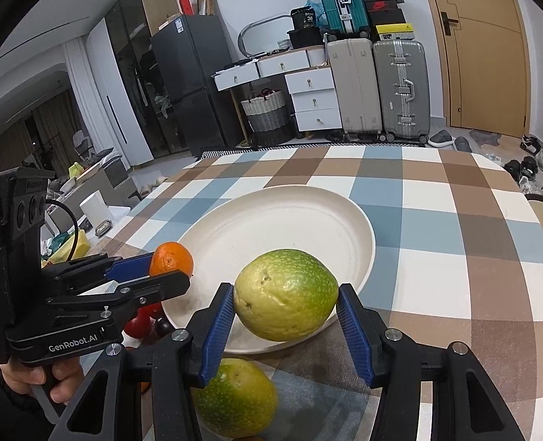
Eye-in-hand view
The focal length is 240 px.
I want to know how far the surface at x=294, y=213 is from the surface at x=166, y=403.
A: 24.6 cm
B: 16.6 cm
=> A
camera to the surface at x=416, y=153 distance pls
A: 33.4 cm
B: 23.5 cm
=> A
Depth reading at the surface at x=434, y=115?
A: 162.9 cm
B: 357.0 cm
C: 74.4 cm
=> A
